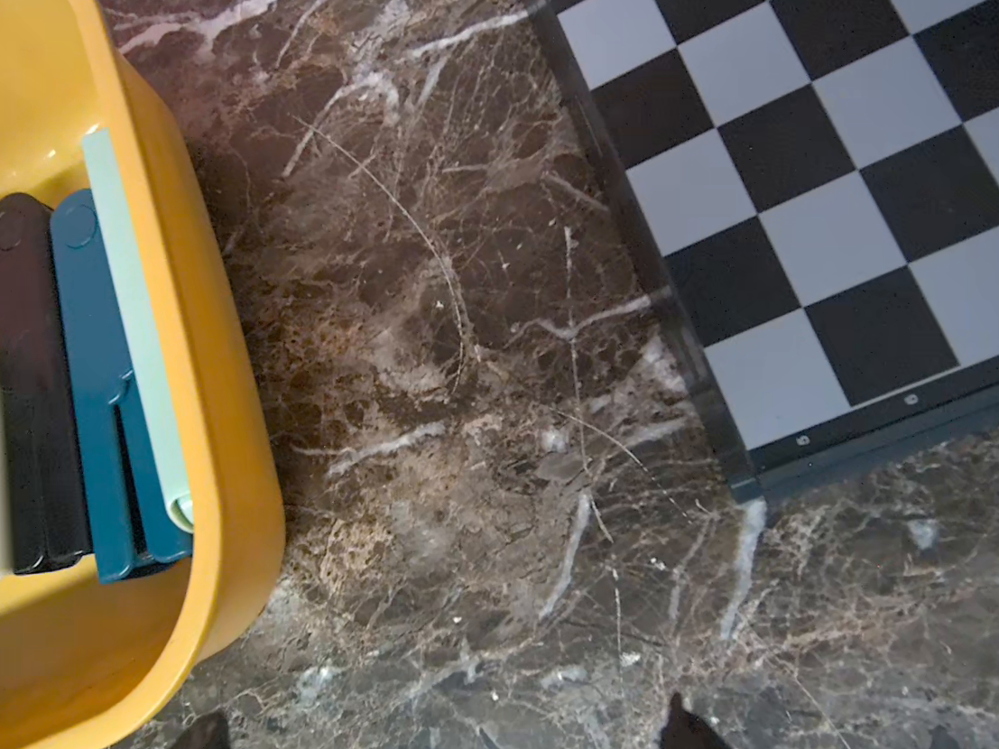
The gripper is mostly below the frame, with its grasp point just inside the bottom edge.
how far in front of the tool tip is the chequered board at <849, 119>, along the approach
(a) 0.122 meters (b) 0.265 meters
(a)
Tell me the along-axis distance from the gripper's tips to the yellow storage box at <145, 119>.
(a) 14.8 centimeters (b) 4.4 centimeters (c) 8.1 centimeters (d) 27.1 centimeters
(a)
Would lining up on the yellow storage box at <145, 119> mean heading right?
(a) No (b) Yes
(a)
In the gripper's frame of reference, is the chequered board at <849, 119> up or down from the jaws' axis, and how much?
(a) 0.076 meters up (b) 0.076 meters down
(a)
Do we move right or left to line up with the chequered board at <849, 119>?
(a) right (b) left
(a)
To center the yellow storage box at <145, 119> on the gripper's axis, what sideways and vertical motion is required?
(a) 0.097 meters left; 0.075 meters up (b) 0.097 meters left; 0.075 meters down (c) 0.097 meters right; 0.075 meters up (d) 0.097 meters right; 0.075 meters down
(a)
